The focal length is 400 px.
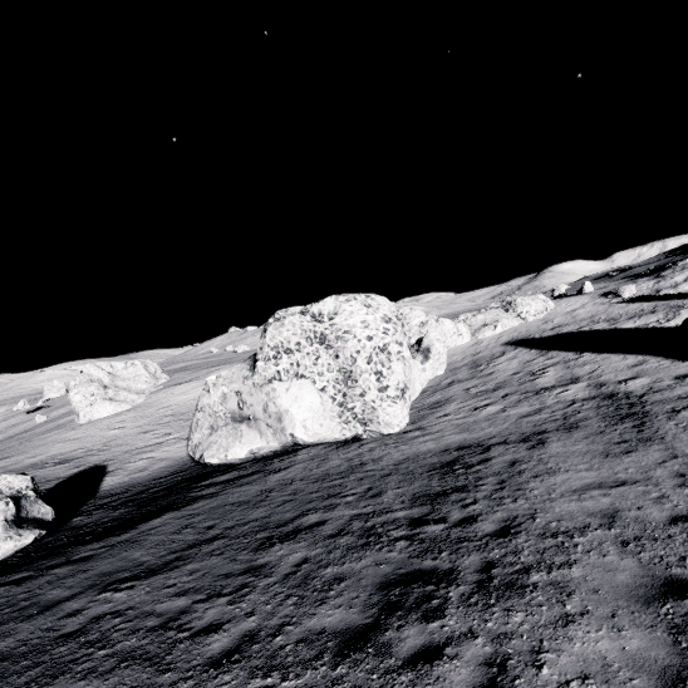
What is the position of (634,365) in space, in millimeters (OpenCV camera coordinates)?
(15091, 1202, 20324)

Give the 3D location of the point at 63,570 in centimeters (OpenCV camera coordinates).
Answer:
(-829, 675, 1203)

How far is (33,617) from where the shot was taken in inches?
370

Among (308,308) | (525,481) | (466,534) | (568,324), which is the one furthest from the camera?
(568,324)

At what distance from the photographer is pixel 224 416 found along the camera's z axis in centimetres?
2246

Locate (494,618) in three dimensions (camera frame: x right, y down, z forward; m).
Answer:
(2.32, 4.24, 6.02)

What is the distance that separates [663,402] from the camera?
583 inches

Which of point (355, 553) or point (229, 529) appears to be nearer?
point (355, 553)

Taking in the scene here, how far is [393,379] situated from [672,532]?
12524 mm

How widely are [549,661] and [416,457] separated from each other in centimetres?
1014

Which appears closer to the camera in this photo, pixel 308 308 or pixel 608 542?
pixel 608 542

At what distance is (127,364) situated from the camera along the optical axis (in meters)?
67.8

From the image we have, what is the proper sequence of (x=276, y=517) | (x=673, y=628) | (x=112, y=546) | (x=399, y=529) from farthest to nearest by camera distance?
1. (x=112, y=546)
2. (x=276, y=517)
3. (x=399, y=529)
4. (x=673, y=628)

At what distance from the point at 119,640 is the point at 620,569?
30.0 ft

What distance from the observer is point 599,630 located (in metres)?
5.36

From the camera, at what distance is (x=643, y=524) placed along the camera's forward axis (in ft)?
25.2

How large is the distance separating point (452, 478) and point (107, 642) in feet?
30.0

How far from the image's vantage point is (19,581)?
11931 millimetres

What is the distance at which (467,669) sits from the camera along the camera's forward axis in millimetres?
5198

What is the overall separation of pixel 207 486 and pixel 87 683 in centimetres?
1260

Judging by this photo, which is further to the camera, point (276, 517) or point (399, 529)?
point (276, 517)

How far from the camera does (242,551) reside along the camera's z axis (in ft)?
34.1

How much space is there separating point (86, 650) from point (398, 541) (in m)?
6.38
